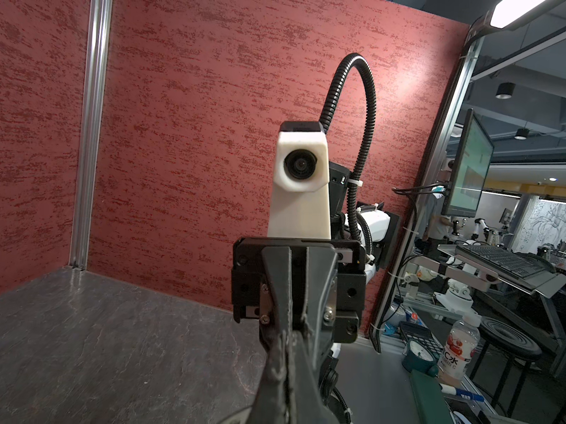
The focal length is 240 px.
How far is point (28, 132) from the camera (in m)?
0.576
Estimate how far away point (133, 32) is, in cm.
69.2
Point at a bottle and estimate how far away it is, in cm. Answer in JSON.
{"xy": [465, 336], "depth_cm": 67.2}
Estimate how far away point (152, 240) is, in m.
0.799
